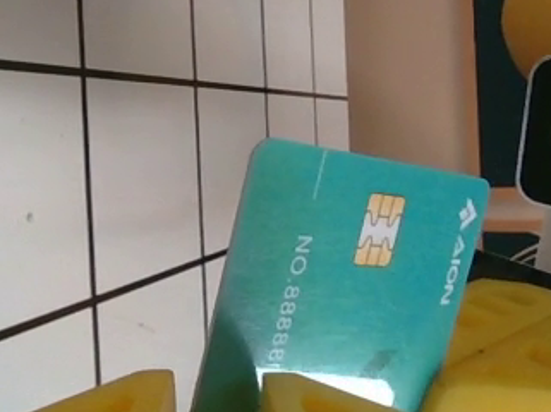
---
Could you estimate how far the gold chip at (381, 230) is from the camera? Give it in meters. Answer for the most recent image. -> 0.107 m
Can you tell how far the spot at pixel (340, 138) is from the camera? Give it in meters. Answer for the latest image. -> 0.625 m
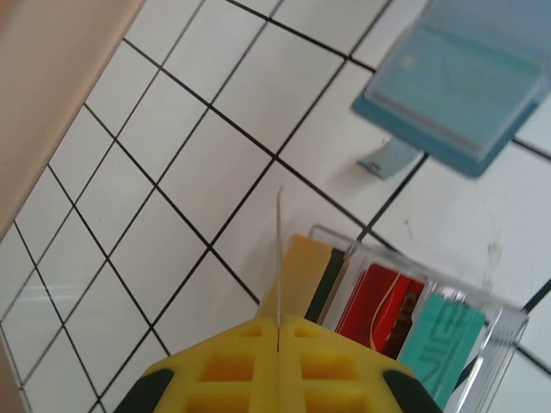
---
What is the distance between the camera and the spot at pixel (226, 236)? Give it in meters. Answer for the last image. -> 0.300 m
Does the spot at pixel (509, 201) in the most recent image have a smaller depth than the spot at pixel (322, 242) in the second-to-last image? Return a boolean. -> false
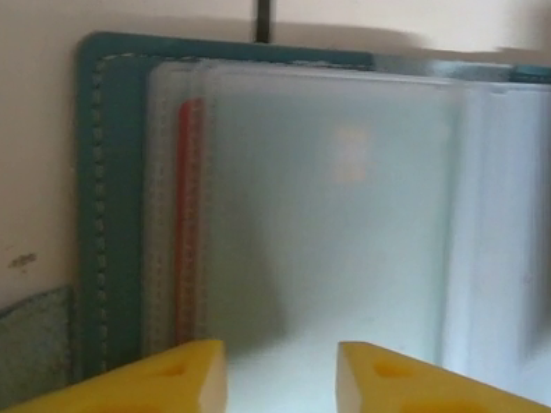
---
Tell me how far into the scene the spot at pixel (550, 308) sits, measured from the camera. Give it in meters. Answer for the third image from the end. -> 0.161 m
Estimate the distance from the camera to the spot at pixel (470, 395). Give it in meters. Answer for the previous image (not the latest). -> 0.193 m
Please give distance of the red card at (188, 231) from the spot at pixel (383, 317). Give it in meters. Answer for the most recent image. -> 0.049 m
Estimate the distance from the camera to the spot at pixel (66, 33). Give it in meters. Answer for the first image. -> 0.273 m
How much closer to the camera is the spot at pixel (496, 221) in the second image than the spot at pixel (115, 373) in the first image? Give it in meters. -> 0.104 m
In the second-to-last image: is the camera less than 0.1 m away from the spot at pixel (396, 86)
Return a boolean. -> false
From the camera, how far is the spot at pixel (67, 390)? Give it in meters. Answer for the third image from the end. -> 0.280 m
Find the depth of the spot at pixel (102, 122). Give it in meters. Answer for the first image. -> 0.298 m
